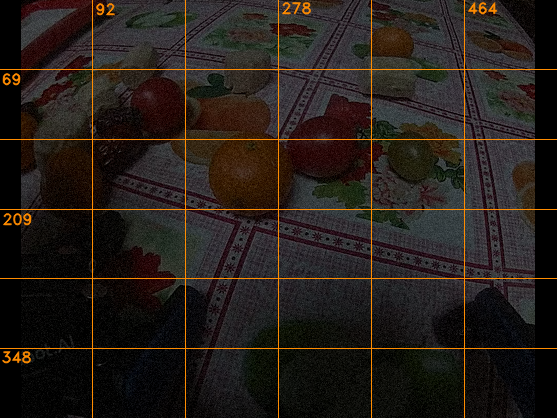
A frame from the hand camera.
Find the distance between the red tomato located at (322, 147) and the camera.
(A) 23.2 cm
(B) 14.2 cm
B
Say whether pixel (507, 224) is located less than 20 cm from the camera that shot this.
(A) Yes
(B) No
A
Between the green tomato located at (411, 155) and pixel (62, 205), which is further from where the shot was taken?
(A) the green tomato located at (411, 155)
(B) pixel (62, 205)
A
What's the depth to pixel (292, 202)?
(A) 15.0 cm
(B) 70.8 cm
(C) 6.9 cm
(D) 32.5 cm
A
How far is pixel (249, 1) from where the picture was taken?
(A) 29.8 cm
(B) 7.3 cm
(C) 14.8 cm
A
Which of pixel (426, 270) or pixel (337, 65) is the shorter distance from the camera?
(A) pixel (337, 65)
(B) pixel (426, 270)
B
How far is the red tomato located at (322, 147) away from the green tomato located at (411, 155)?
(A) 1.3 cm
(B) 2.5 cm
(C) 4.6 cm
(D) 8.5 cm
C
